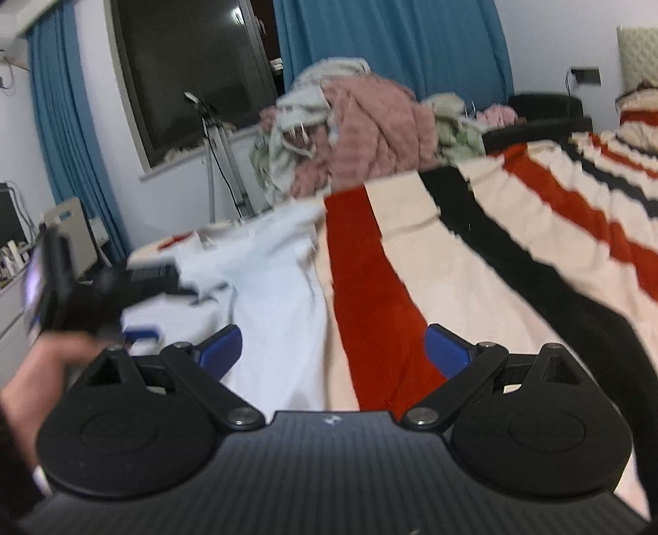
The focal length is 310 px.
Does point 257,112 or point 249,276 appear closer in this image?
point 249,276

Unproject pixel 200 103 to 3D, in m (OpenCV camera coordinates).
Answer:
(-0.613, -0.698, 1.190)

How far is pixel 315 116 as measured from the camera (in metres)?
1.123

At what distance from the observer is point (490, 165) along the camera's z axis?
57.1 cm

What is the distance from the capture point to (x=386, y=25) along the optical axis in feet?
4.405

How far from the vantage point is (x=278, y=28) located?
1.267m

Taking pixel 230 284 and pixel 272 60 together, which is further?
pixel 272 60

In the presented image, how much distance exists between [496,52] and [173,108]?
204.9 cm

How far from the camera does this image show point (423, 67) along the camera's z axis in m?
1.445

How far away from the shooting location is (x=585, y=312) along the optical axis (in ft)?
0.723

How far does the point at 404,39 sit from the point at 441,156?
82.0 centimetres

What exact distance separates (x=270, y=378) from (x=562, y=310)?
29.1cm

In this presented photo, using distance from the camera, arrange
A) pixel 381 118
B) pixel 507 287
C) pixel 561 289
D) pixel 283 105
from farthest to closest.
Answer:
pixel 283 105 → pixel 381 118 → pixel 507 287 → pixel 561 289

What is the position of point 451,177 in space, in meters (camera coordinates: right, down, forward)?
(0.239, -0.158, 0.578)

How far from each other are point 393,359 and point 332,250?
0.768 feet

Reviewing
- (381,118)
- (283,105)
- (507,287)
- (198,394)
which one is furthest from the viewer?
(283,105)

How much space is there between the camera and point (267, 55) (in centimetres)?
149.9

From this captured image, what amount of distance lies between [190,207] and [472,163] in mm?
1595

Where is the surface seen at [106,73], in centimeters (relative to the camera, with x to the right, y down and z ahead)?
(-143.4, -114.4, 125.7)

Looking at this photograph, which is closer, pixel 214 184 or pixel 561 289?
pixel 561 289

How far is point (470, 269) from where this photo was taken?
358 millimetres

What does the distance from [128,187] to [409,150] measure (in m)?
1.655

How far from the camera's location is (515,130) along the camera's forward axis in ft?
3.217
